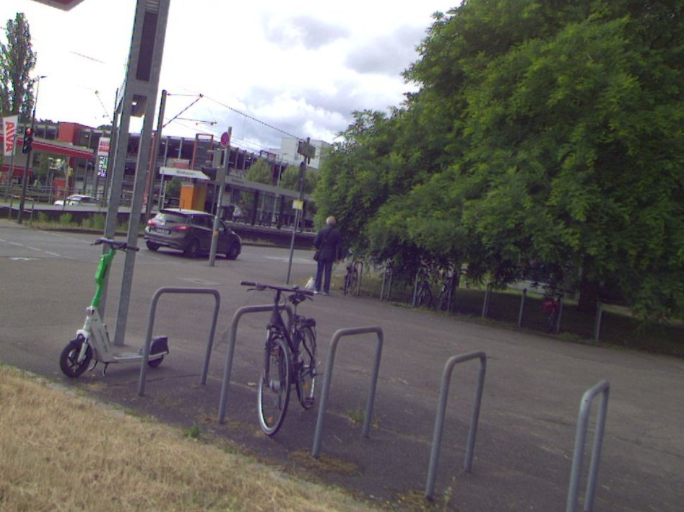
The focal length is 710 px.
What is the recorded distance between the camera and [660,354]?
55.2ft

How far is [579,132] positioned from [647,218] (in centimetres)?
227

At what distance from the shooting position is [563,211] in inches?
620

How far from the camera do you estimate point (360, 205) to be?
1951 centimetres

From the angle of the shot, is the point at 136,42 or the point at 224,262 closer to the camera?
the point at 136,42

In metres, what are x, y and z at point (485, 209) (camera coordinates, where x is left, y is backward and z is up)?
(-2.92, -15.42, 0.95)

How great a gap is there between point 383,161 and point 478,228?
163 inches

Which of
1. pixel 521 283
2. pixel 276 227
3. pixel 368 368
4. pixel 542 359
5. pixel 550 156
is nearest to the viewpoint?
pixel 368 368

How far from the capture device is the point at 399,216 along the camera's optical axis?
17496 mm

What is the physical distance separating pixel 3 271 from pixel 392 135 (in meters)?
12.8

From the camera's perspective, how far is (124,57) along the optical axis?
8.67m

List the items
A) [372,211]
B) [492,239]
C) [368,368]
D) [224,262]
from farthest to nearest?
[224,262]
[372,211]
[492,239]
[368,368]

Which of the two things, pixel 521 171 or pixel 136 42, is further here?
pixel 521 171

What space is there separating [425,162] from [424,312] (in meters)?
4.69

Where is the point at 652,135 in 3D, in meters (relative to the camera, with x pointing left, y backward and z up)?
(-6.77, -16.91, 2.62)

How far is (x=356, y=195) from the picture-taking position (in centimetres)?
1896

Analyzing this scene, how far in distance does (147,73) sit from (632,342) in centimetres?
1418

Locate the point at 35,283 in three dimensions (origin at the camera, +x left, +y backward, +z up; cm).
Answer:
(500, -1108, -44)

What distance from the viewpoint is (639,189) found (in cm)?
1665

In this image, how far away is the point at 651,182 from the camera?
16524mm

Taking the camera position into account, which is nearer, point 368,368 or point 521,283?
point 368,368

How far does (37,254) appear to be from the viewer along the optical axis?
16.3 m

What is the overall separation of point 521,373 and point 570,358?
2.89 metres
